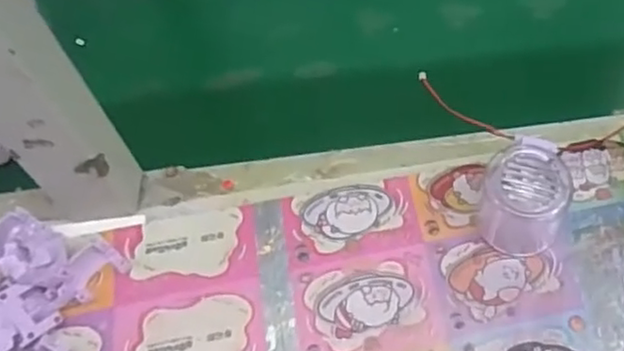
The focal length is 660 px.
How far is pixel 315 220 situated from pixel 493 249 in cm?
12.4

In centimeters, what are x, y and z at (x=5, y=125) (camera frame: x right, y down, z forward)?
(-16.2, -2.8, 38.3)

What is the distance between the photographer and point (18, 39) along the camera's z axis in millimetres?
340

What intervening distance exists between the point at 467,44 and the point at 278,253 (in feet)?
0.82

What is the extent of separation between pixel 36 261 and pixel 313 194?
6.87 inches

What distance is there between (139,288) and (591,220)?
1.002 ft

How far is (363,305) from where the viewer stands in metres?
0.43

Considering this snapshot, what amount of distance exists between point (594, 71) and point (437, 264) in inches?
10.15

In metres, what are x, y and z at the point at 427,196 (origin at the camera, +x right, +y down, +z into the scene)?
(0.083, 0.015, 0.465)

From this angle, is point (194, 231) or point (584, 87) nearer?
point (194, 231)

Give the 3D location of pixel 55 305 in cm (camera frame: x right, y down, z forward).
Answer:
(-15.4, 7.8, 44.6)

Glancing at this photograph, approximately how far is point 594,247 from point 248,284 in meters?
0.23

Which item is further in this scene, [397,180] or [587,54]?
[587,54]

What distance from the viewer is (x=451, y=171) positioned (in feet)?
1.55

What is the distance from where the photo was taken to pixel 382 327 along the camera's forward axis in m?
0.42

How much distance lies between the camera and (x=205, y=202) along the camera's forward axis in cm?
48.5

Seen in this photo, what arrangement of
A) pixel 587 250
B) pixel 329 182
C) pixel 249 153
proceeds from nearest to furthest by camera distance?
pixel 587 250 < pixel 329 182 < pixel 249 153

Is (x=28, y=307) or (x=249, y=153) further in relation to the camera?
(x=249, y=153)

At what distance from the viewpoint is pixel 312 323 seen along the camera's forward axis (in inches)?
17.00

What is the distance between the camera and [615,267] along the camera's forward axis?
42.2 centimetres

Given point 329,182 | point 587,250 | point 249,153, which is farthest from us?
point 249,153

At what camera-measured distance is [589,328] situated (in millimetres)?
407

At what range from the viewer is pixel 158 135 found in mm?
515
